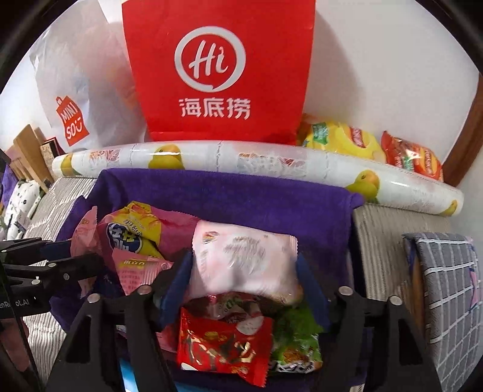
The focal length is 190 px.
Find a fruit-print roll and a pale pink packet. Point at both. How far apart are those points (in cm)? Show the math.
Fruit-print roll: pixel (271, 165), depth: about 19.9 cm
Pale pink packet: pixel (244, 259), depth: about 10.5 cm
Difference across the image: about 8.0 cm
Depth difference = 19.9 - 10.5 = 9.4 cm
Total distance = sqrt(difference across the image^2 + depth difference^2) = sqrt(8.0^2 + 9.4^2) = 12.3 cm
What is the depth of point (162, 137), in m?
0.25
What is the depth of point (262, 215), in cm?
20.7
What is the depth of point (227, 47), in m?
0.14
